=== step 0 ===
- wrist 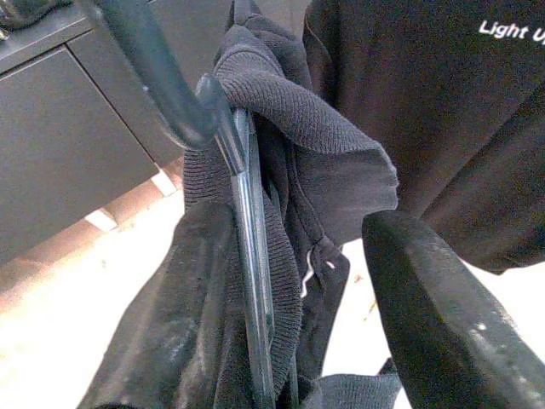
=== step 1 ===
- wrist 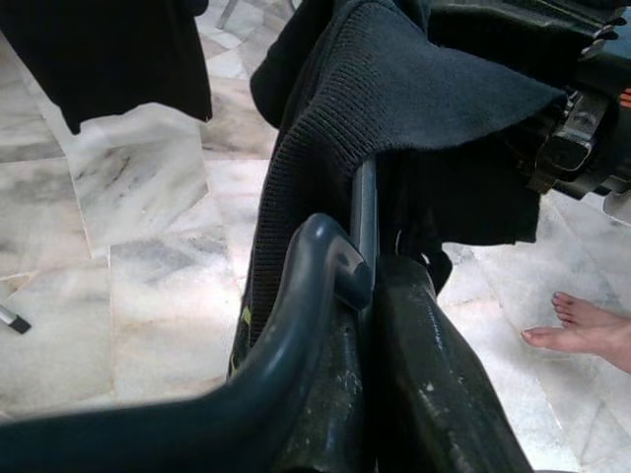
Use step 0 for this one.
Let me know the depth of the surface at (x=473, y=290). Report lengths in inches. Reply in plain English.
The depth of the surface at (x=473, y=290) is 2.4 inches.
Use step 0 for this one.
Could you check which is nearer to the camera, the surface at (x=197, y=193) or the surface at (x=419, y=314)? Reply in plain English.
Of the two, the surface at (x=197, y=193) and the surface at (x=419, y=314), the one nearest the camera is the surface at (x=419, y=314).
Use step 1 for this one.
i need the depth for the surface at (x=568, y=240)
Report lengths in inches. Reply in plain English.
The estimated depth of the surface at (x=568, y=240) from the camera is 43.9 inches.
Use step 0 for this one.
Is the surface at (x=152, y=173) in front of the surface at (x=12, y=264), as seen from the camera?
yes
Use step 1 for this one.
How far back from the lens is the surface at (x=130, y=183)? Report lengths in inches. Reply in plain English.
The surface at (x=130, y=183) is at a depth of 41.2 inches.
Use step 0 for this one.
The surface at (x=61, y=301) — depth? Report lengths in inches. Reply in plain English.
The surface at (x=61, y=301) lies at roughly 35.4 inches from the camera.
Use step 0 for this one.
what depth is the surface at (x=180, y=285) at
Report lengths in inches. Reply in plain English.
From the lens, the surface at (x=180, y=285) is about 2.5 inches away.
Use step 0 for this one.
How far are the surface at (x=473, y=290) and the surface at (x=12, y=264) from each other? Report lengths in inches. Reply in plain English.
Taking depth into account, the surface at (x=473, y=290) and the surface at (x=12, y=264) are 47.5 inches apart.
